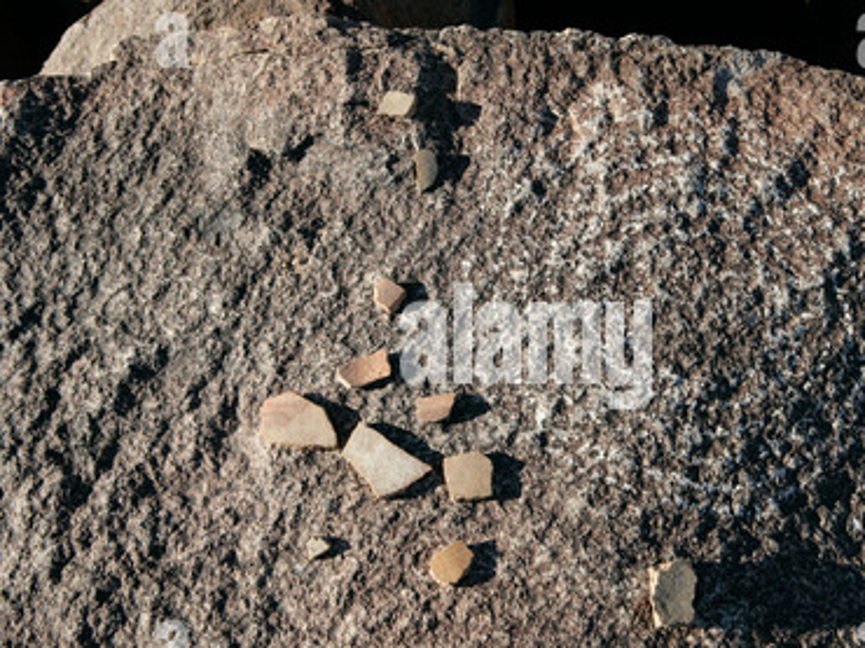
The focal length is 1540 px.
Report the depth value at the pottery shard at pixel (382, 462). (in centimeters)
91cm

